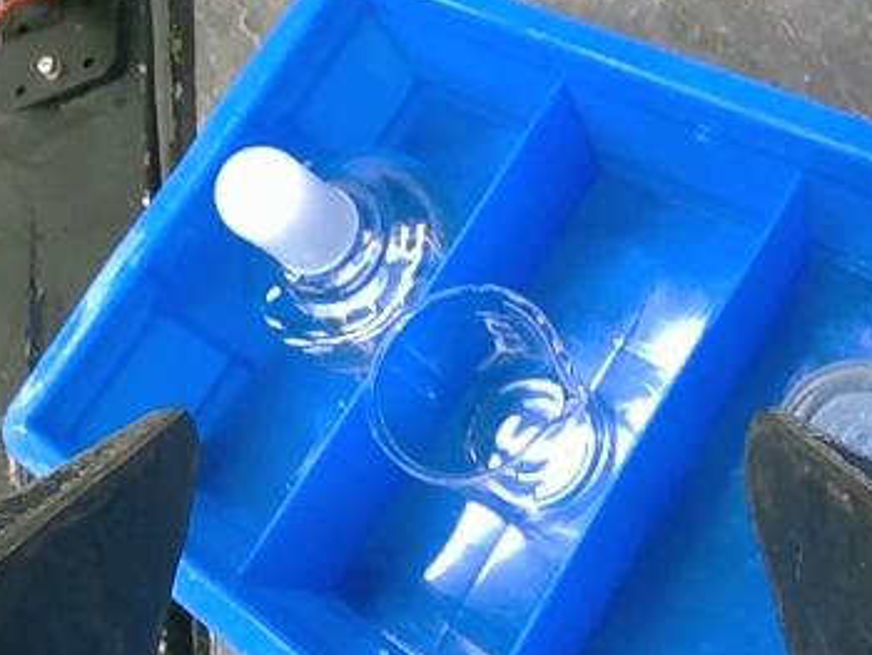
**Would nudging the camera rightward bring the white cap at pixel <277, 205> closer to the middle of the view?**
No.

**In a horizontally flipped print of this photo, which half, right or left, should you tell a friend to check for the white cap at pixel <277, 205>?**
Right.

